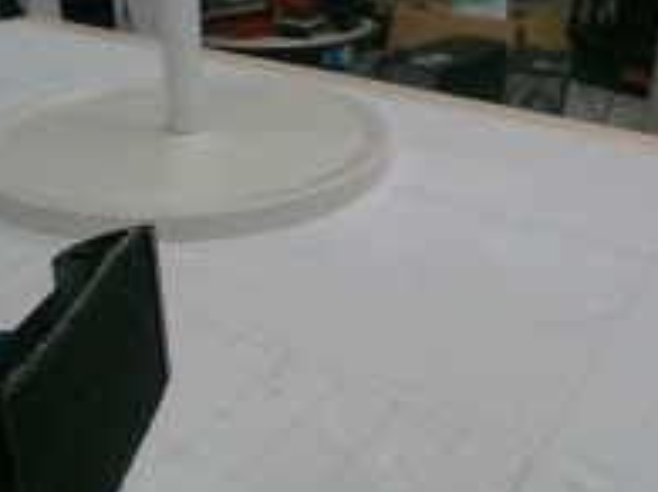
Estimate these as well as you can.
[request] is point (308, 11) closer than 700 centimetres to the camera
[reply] Yes.
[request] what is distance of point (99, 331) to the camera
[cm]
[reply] 8.2 centimetres.
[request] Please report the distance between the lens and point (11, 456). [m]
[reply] 0.065 metres.
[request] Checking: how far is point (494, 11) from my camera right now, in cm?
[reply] 264.3 centimetres.
